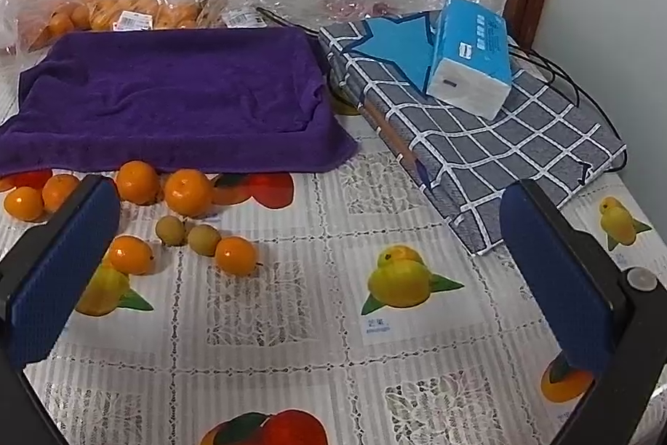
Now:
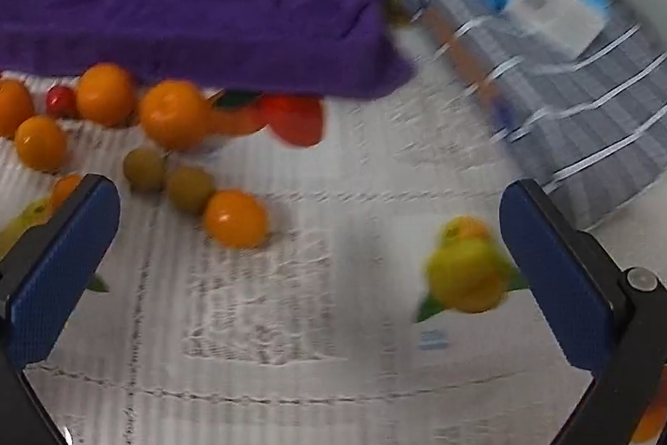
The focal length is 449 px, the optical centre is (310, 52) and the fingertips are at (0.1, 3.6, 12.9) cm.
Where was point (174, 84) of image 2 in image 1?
[187, 172]
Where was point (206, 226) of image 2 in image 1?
[216, 262]
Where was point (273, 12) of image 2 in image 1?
[252, 114]
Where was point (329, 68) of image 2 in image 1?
[294, 152]
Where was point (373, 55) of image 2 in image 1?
[325, 140]
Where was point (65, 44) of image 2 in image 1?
[103, 148]
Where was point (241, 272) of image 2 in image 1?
[242, 291]
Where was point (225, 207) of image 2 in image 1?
[227, 247]
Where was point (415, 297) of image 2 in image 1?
[363, 299]
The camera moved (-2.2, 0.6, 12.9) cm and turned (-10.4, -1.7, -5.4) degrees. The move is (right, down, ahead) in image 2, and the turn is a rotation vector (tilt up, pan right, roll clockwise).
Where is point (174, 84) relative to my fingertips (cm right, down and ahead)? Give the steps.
Match in image 1: (187, 172)
Lens distortion: too large to triangulate
Depth by eye ≈ 25.6 cm
Right of the camera ≈ -8.0 cm
Down from the camera ≈ 1.9 cm
Offset = (right, down, depth) − fingertips = (-8.0, 1.9, 25.6) − (0.1, 3.6, 12.9) = (-8.1, -1.7, 12.7) cm
Between the fingers? no
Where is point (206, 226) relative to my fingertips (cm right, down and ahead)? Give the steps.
Match in image 1: (216, 262)
Lens distortion: too large to triangulate
Depth by eye ≈ 21.7 cm
Right of the camera ≈ -5.4 cm
Down from the camera ≈ 9.0 cm
Offset = (right, down, depth) − fingertips = (-5.4, 9.0, 21.7) − (0.1, 3.6, 12.9) = (-5.5, 5.4, 8.8) cm
Between the fingers? no
